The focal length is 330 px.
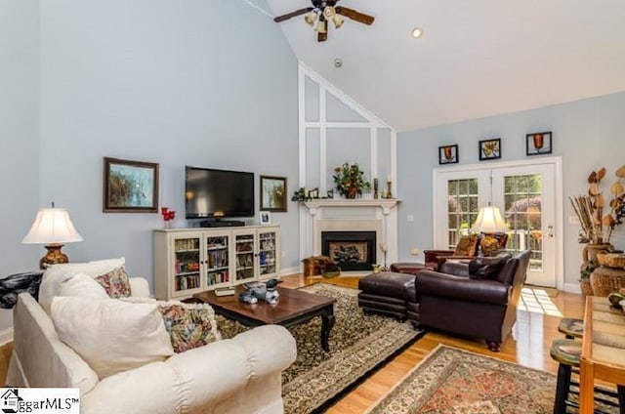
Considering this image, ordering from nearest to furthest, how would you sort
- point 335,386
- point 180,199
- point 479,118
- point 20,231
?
point 335,386 < point 20,231 < point 180,199 < point 479,118

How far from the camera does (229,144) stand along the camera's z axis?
17.4 feet

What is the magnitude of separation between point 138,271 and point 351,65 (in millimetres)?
4721

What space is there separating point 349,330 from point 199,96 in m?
3.89

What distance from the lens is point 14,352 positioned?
2354mm

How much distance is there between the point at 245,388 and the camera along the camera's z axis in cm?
150

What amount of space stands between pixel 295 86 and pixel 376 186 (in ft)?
8.28

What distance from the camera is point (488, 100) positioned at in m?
5.31

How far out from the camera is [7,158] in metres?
3.11

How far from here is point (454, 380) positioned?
238cm

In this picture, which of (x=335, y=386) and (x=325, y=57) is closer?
(x=335, y=386)

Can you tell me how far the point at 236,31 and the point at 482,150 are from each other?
15.1 feet

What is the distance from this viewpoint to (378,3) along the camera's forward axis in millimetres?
4641

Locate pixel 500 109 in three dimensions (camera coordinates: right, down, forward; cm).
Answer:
(311, -161, 542)

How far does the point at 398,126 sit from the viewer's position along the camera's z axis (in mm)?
6508

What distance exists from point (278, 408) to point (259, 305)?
1.13 meters

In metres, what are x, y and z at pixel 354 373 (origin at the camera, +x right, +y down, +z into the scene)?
(0.32, 1.25, 2.47)

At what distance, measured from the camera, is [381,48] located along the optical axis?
5227 mm

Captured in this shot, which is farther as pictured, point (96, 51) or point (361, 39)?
point (361, 39)

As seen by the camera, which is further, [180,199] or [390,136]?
[390,136]

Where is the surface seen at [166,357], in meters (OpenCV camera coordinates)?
(-0.60, 0.61, 1.34)

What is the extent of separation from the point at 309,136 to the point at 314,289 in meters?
3.07

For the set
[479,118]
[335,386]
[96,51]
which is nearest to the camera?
[335,386]
